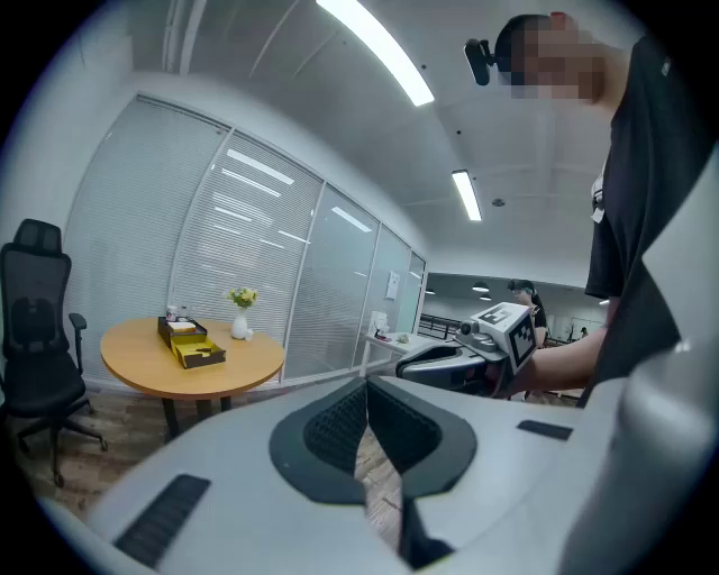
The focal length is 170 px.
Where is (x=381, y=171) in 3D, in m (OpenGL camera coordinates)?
(0.310, 1.900, -2.394)

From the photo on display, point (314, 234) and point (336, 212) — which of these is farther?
point (336, 212)

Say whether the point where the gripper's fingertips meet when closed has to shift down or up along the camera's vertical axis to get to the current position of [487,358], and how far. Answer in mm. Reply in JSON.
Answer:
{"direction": "down", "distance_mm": 32}

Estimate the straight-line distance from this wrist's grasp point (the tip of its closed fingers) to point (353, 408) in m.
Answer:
0.03

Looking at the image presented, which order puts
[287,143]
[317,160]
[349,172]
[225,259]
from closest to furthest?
[225,259]
[287,143]
[317,160]
[349,172]

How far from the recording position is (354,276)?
88.71 inches

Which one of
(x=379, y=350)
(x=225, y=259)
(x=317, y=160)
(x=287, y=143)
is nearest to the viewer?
(x=225, y=259)

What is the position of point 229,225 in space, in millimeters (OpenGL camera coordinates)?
(-1120, 541, -1167)

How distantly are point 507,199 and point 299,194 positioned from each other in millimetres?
3359

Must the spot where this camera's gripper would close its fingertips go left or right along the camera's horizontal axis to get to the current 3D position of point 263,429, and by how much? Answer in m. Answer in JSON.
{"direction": "left", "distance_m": 0.045}

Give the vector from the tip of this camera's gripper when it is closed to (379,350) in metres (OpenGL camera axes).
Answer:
(0.291, -1.041, -2.752)

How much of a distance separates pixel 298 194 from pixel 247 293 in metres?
1.18

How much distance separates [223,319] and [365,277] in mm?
1781

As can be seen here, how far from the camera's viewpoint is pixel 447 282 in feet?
13.57

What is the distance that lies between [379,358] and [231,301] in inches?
96.73

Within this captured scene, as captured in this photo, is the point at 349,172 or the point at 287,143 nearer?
the point at 287,143

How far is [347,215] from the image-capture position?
6.721 feet

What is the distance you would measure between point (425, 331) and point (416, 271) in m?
1.65

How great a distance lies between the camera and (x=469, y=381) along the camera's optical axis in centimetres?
17.3

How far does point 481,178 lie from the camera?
2.09 metres

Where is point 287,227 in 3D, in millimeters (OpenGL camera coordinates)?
(-742, 609, -1537)

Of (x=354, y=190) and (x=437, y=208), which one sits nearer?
(x=354, y=190)

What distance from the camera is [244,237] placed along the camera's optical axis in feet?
4.17

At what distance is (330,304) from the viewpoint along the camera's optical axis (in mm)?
2017

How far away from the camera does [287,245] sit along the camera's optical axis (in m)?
1.56

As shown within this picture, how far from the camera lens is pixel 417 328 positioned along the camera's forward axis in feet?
12.30

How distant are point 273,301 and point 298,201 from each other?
3.443 feet
